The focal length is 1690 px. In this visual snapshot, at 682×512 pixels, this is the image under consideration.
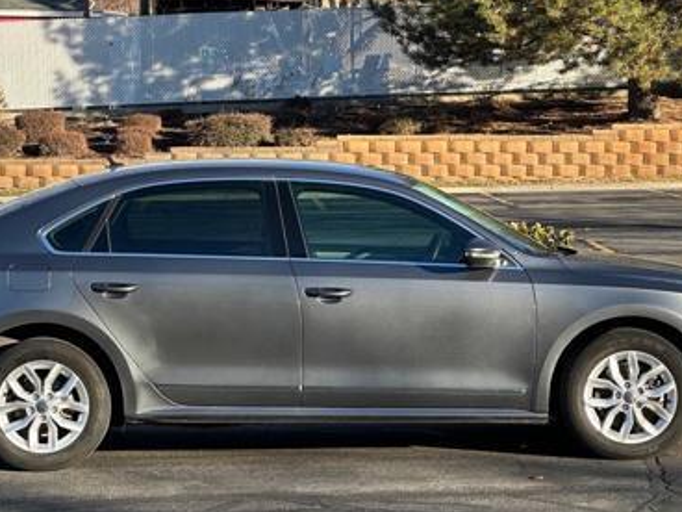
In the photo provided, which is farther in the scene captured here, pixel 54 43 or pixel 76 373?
pixel 54 43

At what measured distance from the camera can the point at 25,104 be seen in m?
38.8

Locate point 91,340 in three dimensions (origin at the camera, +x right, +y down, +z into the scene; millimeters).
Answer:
(-1264, 427, 8603)

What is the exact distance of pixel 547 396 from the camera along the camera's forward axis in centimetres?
870

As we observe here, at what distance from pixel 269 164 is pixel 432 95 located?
29788 mm

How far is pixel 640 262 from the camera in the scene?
9177 millimetres

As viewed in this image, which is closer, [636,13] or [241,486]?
[241,486]

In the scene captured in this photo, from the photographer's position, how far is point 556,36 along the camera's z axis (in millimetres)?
31461

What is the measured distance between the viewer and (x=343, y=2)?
4353cm

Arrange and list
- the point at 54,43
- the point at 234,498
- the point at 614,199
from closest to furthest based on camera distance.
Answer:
the point at 234,498 → the point at 614,199 → the point at 54,43

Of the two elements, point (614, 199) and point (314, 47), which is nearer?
point (614, 199)

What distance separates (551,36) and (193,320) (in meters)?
23.8

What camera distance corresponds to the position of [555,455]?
8.99 m

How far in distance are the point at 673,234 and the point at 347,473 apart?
12818 mm

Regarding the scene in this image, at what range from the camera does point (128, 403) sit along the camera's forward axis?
28.2 feet

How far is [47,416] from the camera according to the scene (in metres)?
8.60

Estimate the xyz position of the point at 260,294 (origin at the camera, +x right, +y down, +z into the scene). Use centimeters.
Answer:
(-41, 19, 856)

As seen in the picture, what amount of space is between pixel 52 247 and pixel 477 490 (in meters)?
2.46

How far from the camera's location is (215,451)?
9.24 m

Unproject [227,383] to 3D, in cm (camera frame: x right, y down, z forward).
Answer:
(-58, 64, 860)

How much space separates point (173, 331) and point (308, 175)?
1.08 metres

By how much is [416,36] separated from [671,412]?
25825 millimetres

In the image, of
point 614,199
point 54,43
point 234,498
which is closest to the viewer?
point 234,498
